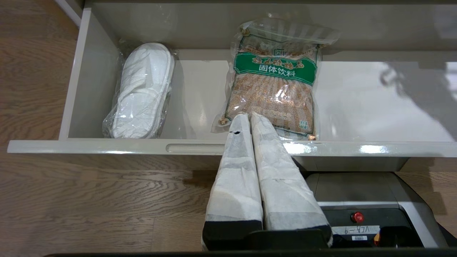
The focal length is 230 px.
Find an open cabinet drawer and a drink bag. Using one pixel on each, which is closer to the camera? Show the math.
Open cabinet drawer: at (107, 146), depth ≈ 32.1 cm
Drink bag: at (273, 79), depth ≈ 51.7 cm
Depths: 32.1 < 51.7
Closer to the camera: open cabinet drawer
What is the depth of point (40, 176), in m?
0.903
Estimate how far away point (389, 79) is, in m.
0.572
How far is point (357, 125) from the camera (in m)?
0.546
